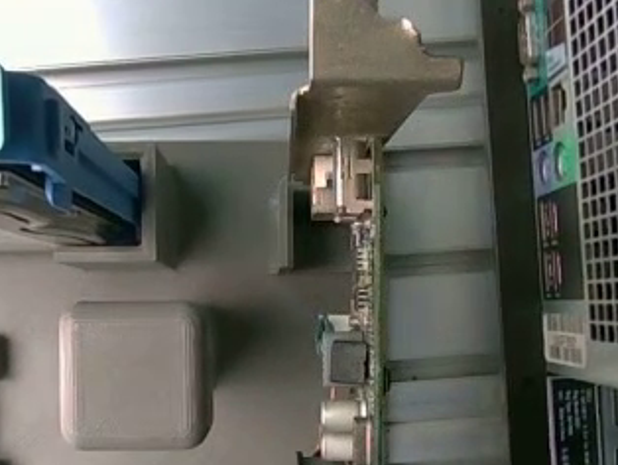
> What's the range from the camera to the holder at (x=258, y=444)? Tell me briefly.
28.3 cm.
